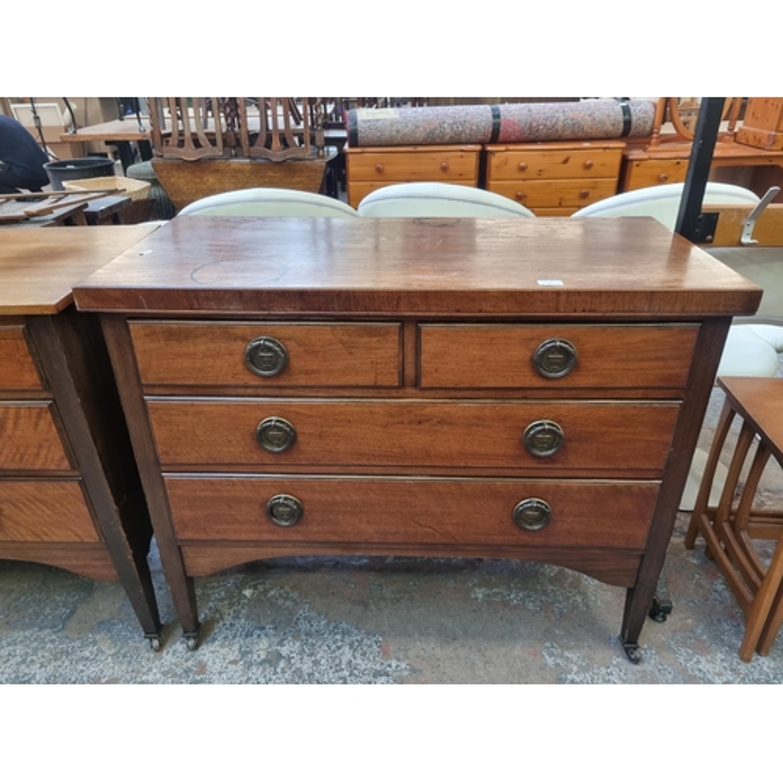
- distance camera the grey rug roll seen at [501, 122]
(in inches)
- Around 146.7 inches.
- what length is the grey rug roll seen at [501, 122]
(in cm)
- Around 146.8 centimeters.
